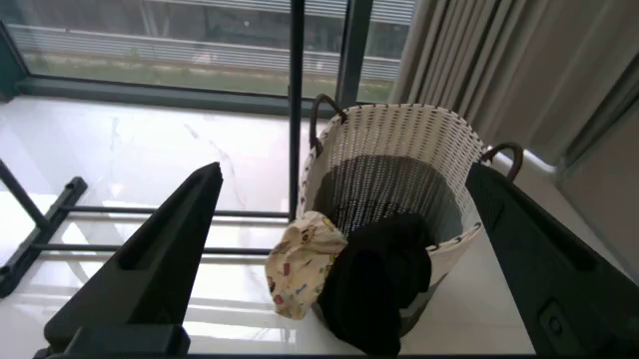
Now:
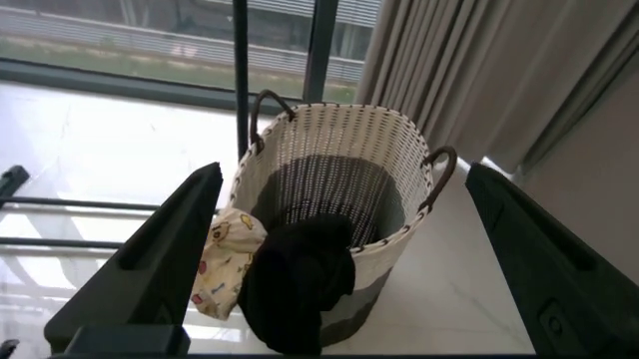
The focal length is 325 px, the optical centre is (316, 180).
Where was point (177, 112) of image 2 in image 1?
[215, 119]
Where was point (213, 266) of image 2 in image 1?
[295, 268]
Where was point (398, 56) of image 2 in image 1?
[436, 53]
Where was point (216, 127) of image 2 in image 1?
[254, 131]
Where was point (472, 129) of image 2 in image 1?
[512, 122]
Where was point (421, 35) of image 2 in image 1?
[459, 30]
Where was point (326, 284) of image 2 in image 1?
[408, 282]
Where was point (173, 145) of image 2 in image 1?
[214, 151]
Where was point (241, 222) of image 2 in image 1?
[324, 225]
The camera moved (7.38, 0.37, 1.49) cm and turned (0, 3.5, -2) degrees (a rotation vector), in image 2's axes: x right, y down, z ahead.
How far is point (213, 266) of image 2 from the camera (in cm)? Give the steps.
Same point in image 1: (295, 268)
Lens distortion: small
Corrected for the turn = (295, 268) rotated by (0, -3.5, 2) degrees = (272, 267)
Parallax in x = 272 − 213 = 59 px
Pixels from centre = 272 − 316 = -44 px
Depth = (focal length × move right − pixels from centre × move ahead) ÷ parallax = (325 × 7.38 − (-44) × 1.49) ÷ 59 = (2398.5 − (-65.56)) ÷ 59 = 2464.06 ÷ 59 = 41.8 cm
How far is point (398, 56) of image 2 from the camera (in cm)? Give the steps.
Same point in image 1: (436, 53)
Lens distortion: small
Corrected for the turn = (436, 53) rotated by (0, -3.5, 2) degrees = (418, 59)
Parallax in x = 418 − 398 = 20 px
Pixels from centre = 418 − 316 = 102 px
Depth = (focal length × move right − pixels from centre × move ahead) ÷ parallax = (325 × 7.38 − 102 × 1.49) ÷ 20 = (2398.5 − 151.98) ÷ 20 = 2246.52 ÷ 20 = 112.3 cm
